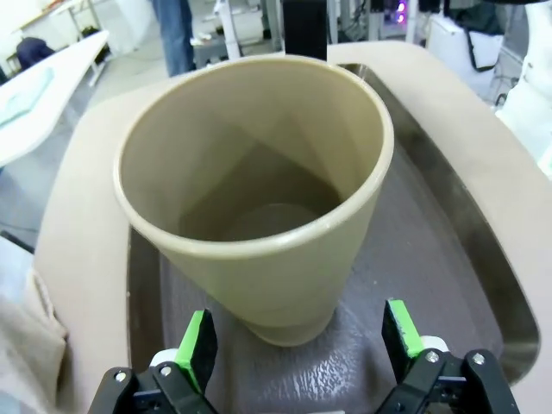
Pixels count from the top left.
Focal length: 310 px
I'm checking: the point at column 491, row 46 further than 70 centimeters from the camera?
yes
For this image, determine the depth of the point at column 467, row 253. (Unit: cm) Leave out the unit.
22.6
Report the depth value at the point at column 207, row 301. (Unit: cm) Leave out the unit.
22.8
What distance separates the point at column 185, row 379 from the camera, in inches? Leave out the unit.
3.6
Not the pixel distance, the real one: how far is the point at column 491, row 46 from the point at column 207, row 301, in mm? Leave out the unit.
2252
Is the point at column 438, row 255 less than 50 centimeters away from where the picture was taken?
yes
